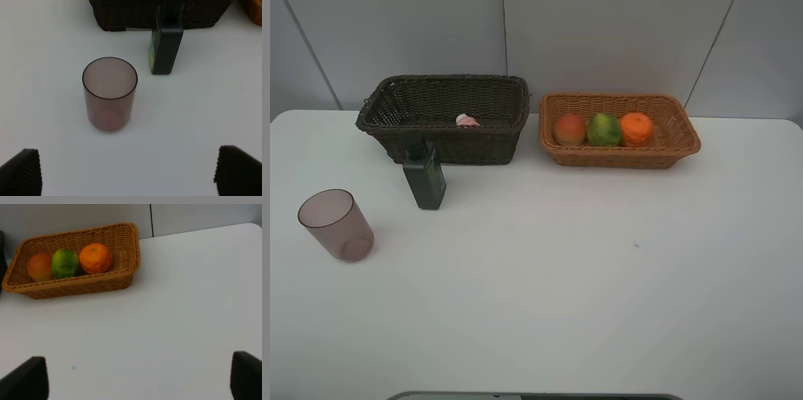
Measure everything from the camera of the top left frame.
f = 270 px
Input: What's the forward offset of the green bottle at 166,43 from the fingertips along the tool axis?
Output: About 29.7 centimetres
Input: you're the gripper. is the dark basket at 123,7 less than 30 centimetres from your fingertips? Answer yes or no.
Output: No
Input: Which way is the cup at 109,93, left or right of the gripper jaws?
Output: Left
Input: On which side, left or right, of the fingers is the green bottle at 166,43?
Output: Right
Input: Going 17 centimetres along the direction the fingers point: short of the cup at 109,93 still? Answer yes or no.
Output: Yes
